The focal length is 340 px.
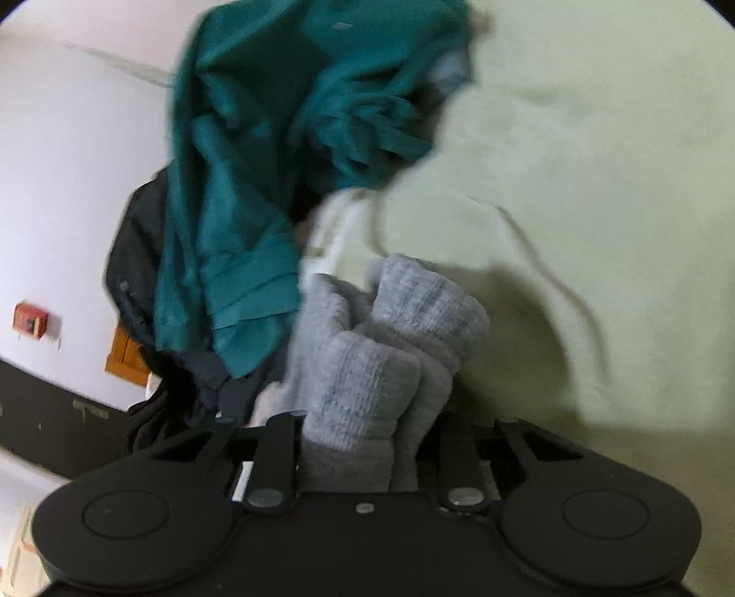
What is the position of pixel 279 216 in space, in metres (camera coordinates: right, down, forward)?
(-0.089, -0.101, 0.330)

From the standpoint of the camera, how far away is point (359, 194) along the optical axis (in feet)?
1.038

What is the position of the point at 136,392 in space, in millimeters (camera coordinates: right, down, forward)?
(-1316, 434, 1594)

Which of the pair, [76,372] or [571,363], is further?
[76,372]

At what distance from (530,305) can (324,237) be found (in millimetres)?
228

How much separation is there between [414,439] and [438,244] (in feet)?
0.507

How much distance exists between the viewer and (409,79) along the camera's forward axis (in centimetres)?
25.3

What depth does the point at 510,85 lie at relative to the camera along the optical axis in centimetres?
20.4

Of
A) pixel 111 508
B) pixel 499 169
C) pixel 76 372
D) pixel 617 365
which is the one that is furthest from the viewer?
pixel 76 372

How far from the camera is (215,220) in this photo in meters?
0.326

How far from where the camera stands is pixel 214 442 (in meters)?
0.074

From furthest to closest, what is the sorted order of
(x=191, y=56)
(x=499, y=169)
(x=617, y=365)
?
(x=191, y=56)
(x=499, y=169)
(x=617, y=365)

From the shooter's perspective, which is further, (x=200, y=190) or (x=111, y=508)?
(x=200, y=190)

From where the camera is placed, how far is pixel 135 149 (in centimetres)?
123.2

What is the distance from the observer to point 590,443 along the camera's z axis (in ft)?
0.305

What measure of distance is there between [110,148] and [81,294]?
751mm

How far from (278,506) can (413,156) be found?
0.290m

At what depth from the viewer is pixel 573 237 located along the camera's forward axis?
130 mm

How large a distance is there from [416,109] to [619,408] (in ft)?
0.913

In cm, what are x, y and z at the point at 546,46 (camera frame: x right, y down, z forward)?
(13.9, -20.9, 17.7)

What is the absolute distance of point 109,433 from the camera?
5.203ft

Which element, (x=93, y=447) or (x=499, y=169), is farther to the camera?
(x=93, y=447)

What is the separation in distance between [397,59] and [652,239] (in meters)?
0.270
